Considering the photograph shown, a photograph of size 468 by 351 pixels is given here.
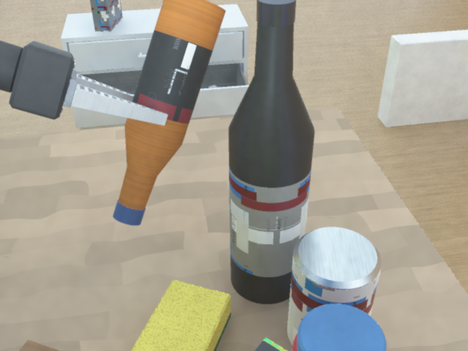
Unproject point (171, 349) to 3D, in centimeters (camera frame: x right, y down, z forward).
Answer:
(-5.5, 15.3, 46.5)

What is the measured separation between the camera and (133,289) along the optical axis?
564 millimetres

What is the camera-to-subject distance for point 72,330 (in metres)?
0.521

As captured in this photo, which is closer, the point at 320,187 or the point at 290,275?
the point at 290,275

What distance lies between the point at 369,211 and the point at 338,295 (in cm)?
25.8

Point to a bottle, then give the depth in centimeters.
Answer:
(166, 94), 49.9 centimeters

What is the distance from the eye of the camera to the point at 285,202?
47.1 cm

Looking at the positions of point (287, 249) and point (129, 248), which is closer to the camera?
point (287, 249)

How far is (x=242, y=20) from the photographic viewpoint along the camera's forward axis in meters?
2.022

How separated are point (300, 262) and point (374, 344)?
0.300 ft

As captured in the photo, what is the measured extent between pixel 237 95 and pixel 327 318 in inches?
61.36

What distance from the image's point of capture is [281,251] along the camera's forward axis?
1.658ft

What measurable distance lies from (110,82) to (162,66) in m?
1.657

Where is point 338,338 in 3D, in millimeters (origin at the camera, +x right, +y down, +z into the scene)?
(76, 118, 384)

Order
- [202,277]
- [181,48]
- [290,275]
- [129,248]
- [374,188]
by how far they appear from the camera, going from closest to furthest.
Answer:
[181,48] < [290,275] < [202,277] < [129,248] < [374,188]

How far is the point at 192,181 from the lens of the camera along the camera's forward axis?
2.362 feet

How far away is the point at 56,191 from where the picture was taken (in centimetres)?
70.5

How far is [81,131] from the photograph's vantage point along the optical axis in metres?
0.830
